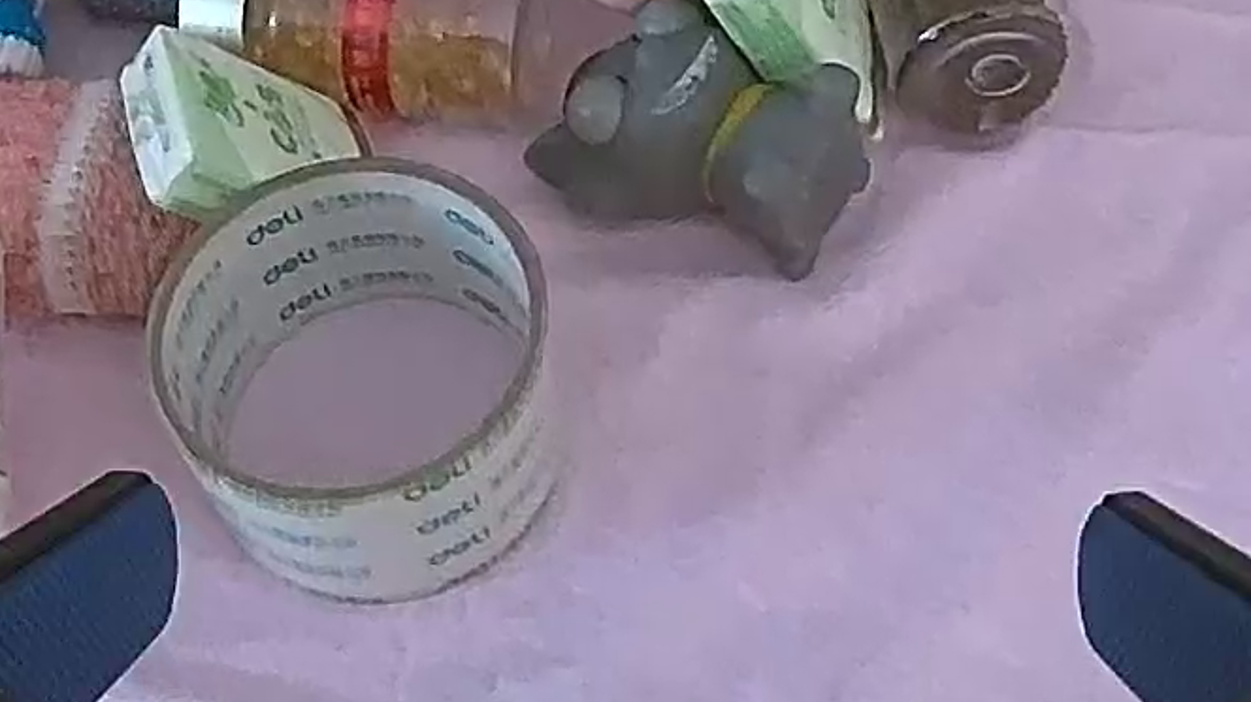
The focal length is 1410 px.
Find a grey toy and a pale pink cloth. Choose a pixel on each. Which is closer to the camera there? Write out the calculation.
Grey toy: at (652, 142), depth ≈ 31.3 cm
Pale pink cloth: at (788, 625), depth ≈ 26.9 cm
Compare the depths: 26.9 < 31.3
Closer to the camera: pale pink cloth
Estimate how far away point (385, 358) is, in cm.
31.4
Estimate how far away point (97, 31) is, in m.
0.38
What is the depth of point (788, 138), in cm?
30.5
